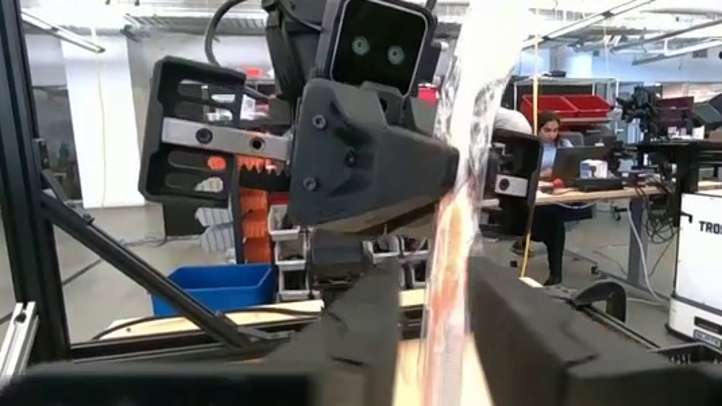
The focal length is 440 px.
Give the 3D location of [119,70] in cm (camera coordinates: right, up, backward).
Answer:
(-265.0, 145.8, -493.6)

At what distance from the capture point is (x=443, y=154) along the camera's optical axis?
123 mm

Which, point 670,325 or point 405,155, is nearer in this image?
point 405,155

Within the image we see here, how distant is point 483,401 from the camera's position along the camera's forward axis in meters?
0.469

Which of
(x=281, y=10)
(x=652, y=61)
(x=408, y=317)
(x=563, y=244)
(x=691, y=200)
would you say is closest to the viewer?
(x=281, y=10)

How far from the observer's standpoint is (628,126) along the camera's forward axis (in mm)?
2258

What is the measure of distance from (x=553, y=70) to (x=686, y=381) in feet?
17.937

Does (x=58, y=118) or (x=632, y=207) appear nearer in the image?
(x=632, y=207)

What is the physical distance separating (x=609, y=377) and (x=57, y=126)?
599.0 centimetres

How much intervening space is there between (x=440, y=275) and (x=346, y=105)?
0.075 m

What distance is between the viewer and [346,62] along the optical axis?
0.208 m

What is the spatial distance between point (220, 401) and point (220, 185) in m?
0.156

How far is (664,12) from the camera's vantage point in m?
4.554

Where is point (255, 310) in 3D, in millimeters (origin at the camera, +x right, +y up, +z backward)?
(-176, -182, -750)

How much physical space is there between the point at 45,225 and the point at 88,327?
256.0cm

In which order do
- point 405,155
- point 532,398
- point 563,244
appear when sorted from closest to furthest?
point 532,398
point 405,155
point 563,244

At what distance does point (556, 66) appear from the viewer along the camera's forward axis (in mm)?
4803

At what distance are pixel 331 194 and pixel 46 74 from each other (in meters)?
5.941

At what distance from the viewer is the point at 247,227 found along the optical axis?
8.634ft

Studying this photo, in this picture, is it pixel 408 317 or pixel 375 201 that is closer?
pixel 375 201

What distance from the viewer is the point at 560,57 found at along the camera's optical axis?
478.5cm

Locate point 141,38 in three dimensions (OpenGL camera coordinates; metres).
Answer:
(-2.414, 1.816, -4.920)

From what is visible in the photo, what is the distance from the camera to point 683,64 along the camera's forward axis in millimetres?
4588
